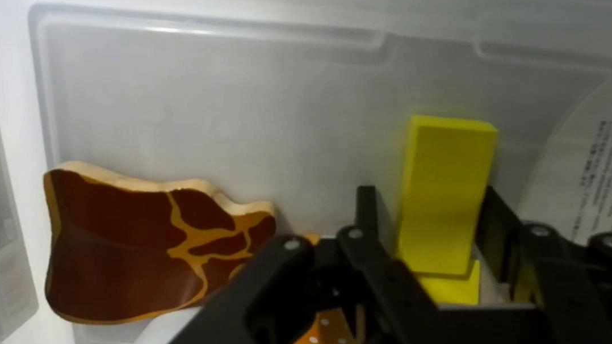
Query: What's the span of the upright-looking yellow block seen at (447, 195) along its longest direction, in cm? Format: JSON
Result: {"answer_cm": 6.3}
Query: To pick up the upright-looking yellow block seen at (447, 195), how wide is it across, in cm? Format: JSON
Result: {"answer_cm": 3.0}
Query: How much distance lies between the upright-looking yellow block seen at (447, 195) and the toy steak seen at (137, 247), point to point, in cm? Format: JSON
Result: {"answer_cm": 12.0}
